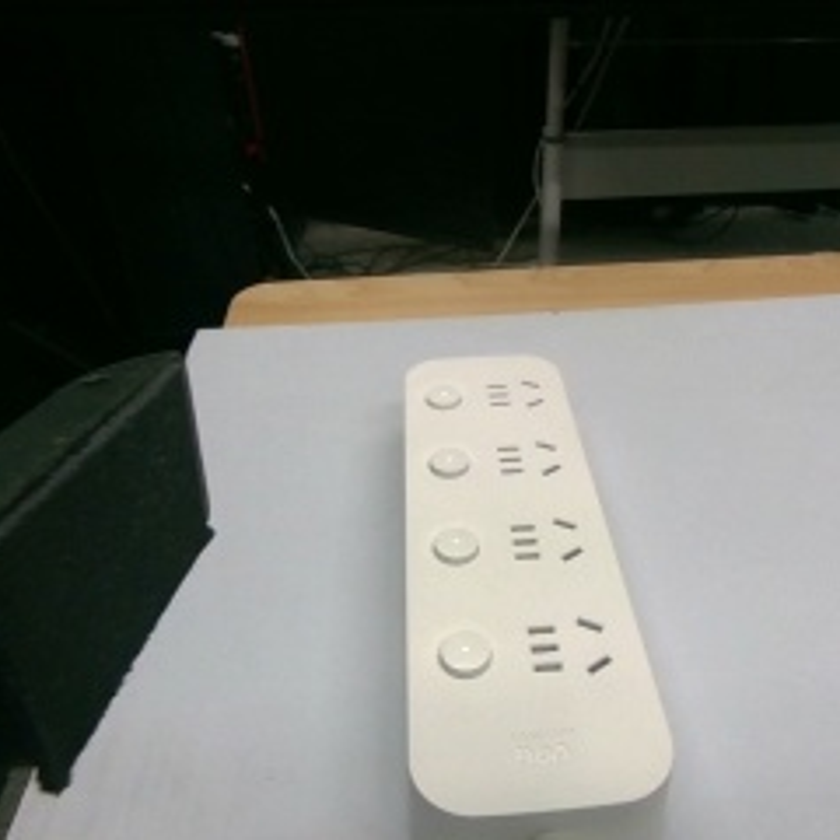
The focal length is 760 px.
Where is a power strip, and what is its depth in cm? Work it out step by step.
Location: (516, 596)
Endpoints: (407, 586), (624, 586)
Size in the image = 624 - 407 = 217 px
True size ≈ 6.6 cm
Depth = focal length · true size / size in the image = 760 · 6.6 / 217 = 23.1 cm
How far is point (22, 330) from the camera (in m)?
1.208
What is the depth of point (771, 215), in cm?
220.9
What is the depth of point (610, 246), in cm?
206.1
